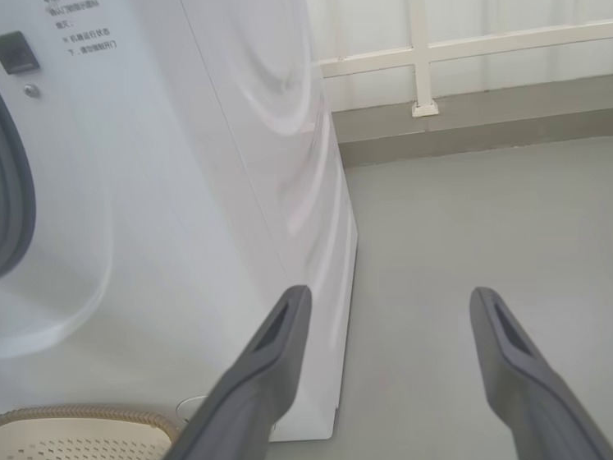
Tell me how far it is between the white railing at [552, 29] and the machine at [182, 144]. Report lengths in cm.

107.7 centimetres or so.

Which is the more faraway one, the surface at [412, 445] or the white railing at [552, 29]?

Probably the white railing at [552, 29].

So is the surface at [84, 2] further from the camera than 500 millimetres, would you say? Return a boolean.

false

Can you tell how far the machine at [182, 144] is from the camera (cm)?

Somewhere near 27.2 centimetres.

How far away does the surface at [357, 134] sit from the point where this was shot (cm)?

112.7 centimetres from the camera.

